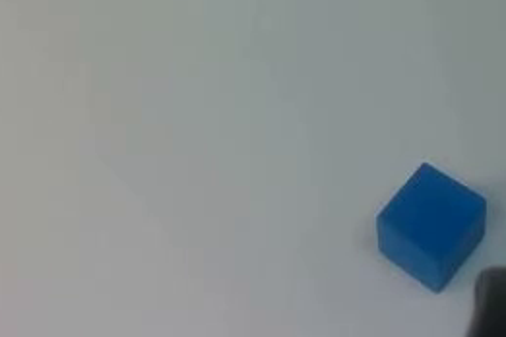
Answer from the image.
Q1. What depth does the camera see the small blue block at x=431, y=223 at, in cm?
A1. That's 41.7 centimetres.

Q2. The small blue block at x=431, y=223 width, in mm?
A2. Best guess: 34 millimetres.

